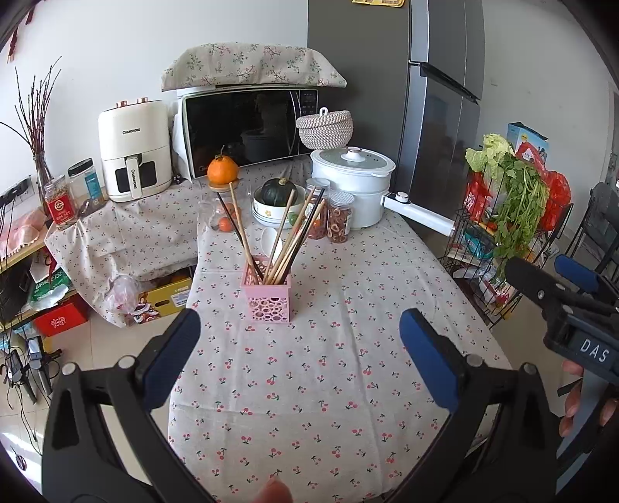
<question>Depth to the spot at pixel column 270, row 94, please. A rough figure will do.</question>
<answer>24 in</answer>
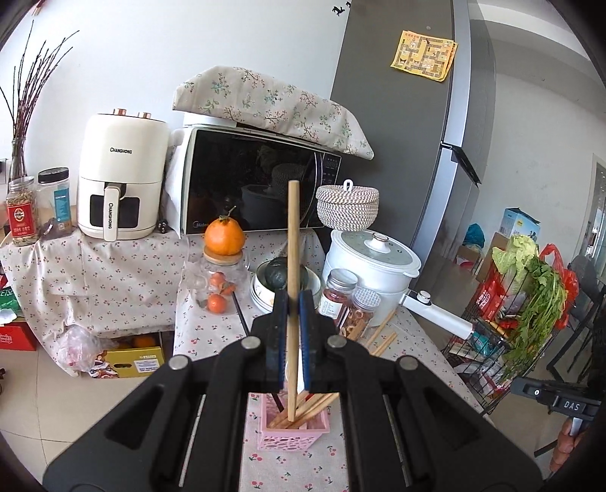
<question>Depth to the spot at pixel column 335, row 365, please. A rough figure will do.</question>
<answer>3 in</answer>
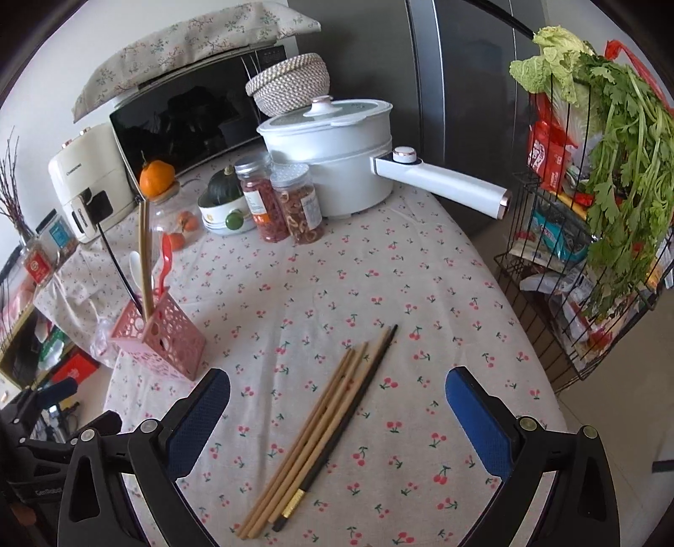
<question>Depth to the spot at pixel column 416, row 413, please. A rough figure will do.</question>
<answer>9 in</answer>
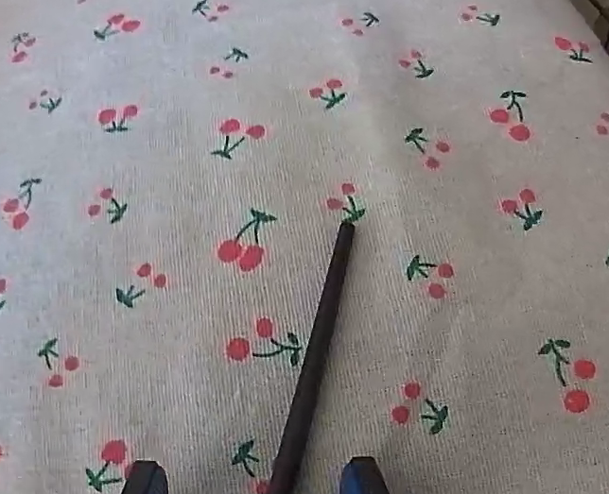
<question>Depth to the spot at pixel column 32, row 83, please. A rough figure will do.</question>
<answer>7 in</answer>
